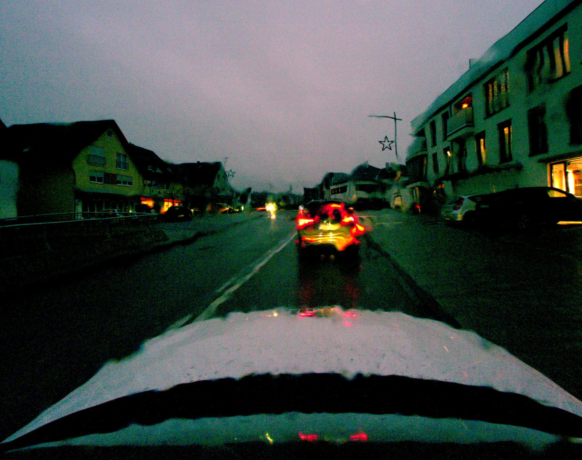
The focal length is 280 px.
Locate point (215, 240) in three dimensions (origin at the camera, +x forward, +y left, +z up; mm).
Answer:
(12204, 3134, -395)

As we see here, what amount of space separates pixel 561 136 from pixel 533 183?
108 inches

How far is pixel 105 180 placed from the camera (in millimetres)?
35682

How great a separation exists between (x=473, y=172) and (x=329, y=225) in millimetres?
14087

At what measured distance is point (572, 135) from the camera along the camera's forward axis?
11.4m

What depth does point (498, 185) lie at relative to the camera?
16729mm

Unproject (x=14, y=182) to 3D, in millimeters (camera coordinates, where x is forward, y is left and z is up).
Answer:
(26970, 24901, 4334)

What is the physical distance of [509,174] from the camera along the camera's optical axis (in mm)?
15710

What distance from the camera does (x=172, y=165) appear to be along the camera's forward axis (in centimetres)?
2895

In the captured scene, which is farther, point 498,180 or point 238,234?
point 498,180

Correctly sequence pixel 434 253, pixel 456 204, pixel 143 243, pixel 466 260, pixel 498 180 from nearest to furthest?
pixel 466 260 < pixel 434 253 < pixel 143 243 < pixel 456 204 < pixel 498 180

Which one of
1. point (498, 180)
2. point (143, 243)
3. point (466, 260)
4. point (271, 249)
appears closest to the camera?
point (466, 260)

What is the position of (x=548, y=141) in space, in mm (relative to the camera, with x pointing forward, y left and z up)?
(12611, -12563, 4251)

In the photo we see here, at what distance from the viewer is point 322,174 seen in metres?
7.57

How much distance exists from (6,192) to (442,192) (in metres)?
39.1

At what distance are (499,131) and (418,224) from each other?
821 cm

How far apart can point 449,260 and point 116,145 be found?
41939mm

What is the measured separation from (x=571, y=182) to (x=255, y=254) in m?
15.3

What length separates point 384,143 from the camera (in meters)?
21.9

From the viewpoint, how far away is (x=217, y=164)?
70781mm

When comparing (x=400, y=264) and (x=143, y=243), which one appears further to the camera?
(x=143, y=243)

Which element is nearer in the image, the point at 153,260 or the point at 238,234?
the point at 153,260

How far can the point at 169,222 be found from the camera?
24.6m
